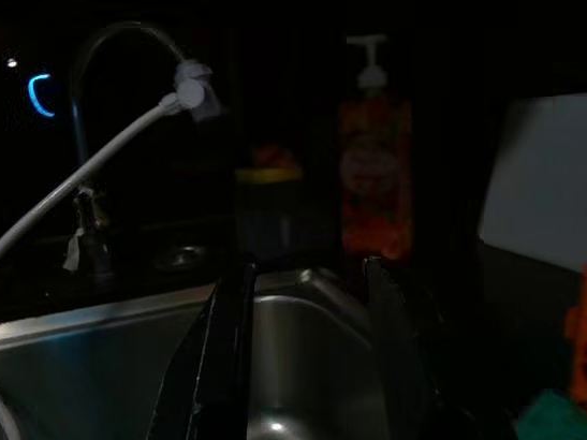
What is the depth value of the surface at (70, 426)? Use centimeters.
48.8 centimetres
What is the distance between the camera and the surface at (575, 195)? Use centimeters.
48.6 centimetres
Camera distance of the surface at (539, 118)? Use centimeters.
53.3 centimetres
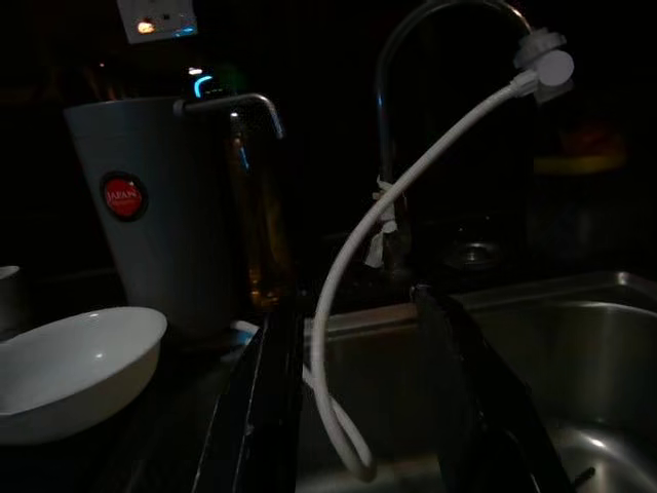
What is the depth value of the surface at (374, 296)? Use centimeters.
49.0 centimetres
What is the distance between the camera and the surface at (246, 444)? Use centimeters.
6.1 centimetres
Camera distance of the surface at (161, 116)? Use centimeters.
37.0 centimetres
